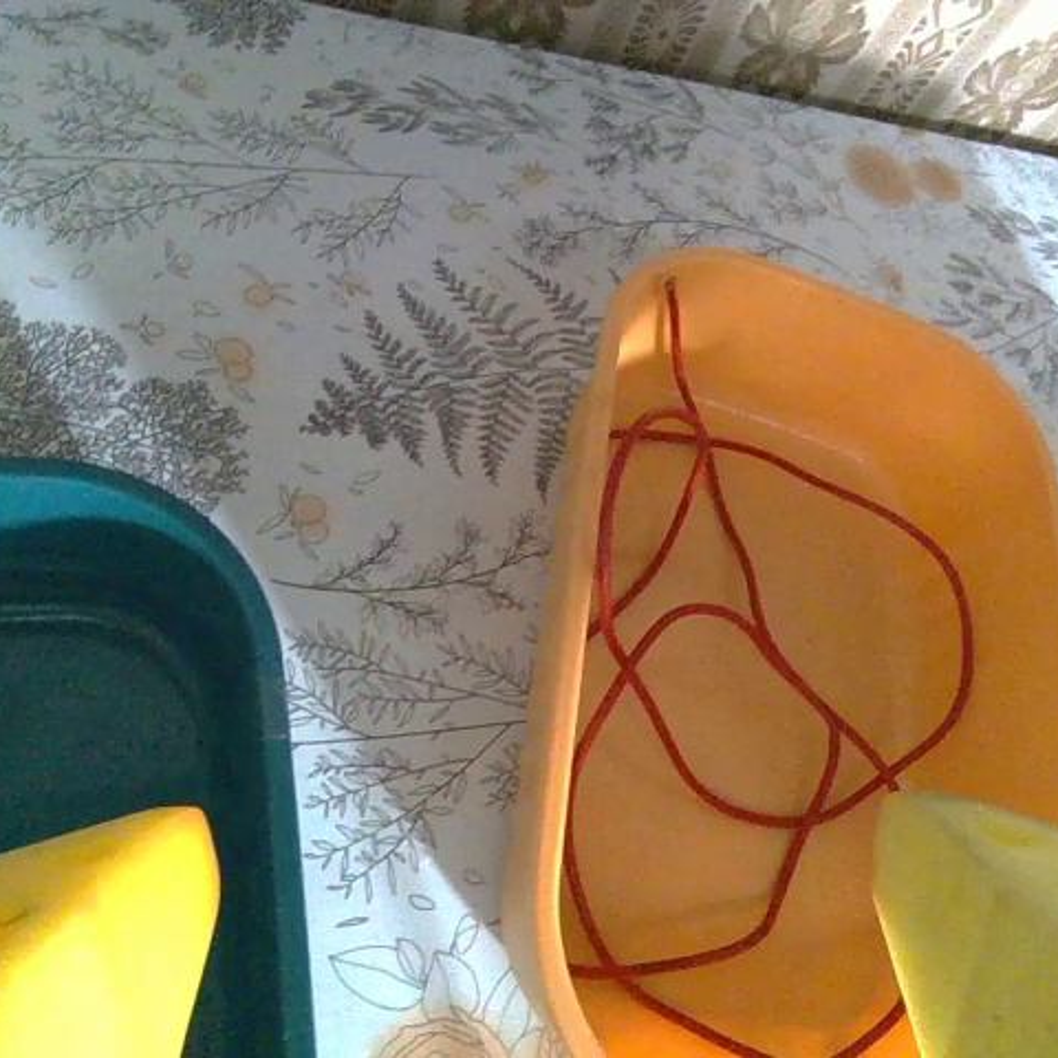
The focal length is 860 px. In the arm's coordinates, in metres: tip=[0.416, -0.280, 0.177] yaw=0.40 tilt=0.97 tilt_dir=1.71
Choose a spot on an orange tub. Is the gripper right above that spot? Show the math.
Orange tub: pixel (576, 664)
Spot straight below the gripper: (340, 913)
Gap right in the image ≈ 0.041 m
Gap up in the image ≈ 0.050 m
Image right, in the arm's axes = (cos(yaw), sin(yaw)) = (cos(0.40), sin(0.40)) = (0.921, 0.389)
Image up, in the arm's axes = (-sin(yaw), cos(yaw)) = (-0.389, 0.921)
Move = gap right · image right + gap up · image up = 0.041 · (0.921, 0.389) + 0.050 · (-0.389, 0.921) = (0.018, 0.062) m
New position = tip + move = (0.416, -0.280) + (0.018, 0.062) = (0.434, -0.218) m
Length of the move = √(0.018² + 0.062²) = 0.065 m
Lined up (within 0.02 m)? 0.065 ≥ 0.02, so no
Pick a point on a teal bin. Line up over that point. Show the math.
Teal bin: pixel (236, 730)
Spot straight below the gripper: (340, 913)
Gap right in the image ≈ -0.032 m
Gap up in the image ≈ 0.037 m
Image right, in the arm's axes = (cos(yaw), sin(yaw)) = (cos(0.40), sin(0.40)) = (0.921, 0.389)
Image up, in the arm's axes = (-sin(yaw), cos(yaw)) = (-0.389, 0.921)
Move = gap right · image right + gap up · image up = -0.032 · (0.921, 0.389) + 0.037 · (-0.389, 0.921) = (-0.044, 0.022) m
New position = tip + move = (0.416, -0.280) + (-0.044, 0.022) = (0.372, -0.258) m
Length of the move = √((-0.044)² + 0.022²) = 0.049 m
Lined up to begin with (within 0.02 m)? 0.049 ≥ 0.02, so no
